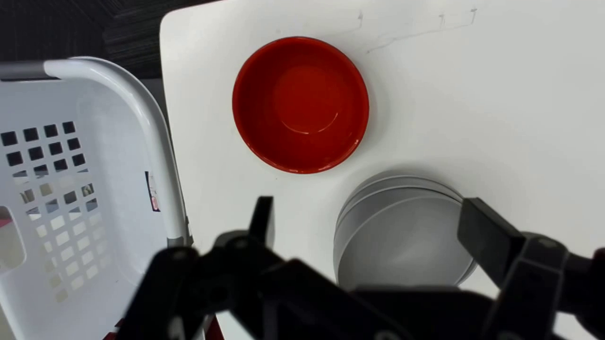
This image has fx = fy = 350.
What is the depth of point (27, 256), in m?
0.77
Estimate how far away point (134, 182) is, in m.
0.92
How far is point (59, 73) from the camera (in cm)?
51.7
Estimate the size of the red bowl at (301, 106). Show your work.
Physical span ≈ 16.0 cm
Edges: (300, 37), (300, 173)
Span in the image = 173 - 37 = 136 px
